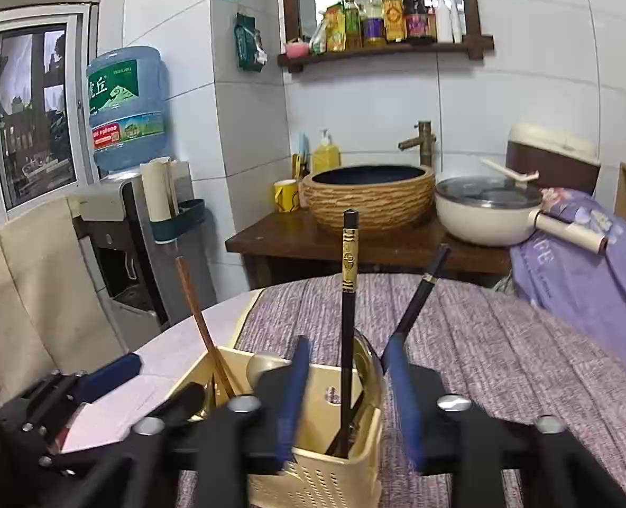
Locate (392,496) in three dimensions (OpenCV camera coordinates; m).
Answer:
(0.066, 0.227, 0.234)

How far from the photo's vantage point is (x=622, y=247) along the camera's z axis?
0.451 m

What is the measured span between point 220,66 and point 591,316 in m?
1.161

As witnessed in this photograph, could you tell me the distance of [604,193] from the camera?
792mm

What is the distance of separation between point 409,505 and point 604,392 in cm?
28.6

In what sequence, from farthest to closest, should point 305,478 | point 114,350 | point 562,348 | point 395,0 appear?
point 114,350 → point 395,0 → point 562,348 → point 305,478

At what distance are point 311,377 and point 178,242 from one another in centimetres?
89.1

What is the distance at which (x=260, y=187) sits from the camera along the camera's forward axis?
3.663 feet

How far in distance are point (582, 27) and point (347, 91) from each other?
0.923 meters

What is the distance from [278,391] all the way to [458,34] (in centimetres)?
110.9

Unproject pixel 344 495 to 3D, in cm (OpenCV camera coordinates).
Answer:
(1.6, 15.7, 16.8)

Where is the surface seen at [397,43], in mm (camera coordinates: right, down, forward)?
(251, -686, 864)

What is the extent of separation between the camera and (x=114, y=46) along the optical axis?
0.903 m

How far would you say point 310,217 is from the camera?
106.9 centimetres

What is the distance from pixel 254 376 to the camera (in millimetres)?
231

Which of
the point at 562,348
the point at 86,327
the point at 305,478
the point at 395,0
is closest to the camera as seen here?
the point at 305,478

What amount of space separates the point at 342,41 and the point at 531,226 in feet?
2.719

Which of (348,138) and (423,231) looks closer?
(423,231)

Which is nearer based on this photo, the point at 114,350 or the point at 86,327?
the point at 86,327

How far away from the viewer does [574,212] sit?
1.800 feet

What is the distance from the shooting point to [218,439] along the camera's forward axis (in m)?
0.066

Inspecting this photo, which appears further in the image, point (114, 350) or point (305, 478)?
point (114, 350)

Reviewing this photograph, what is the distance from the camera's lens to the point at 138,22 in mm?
861
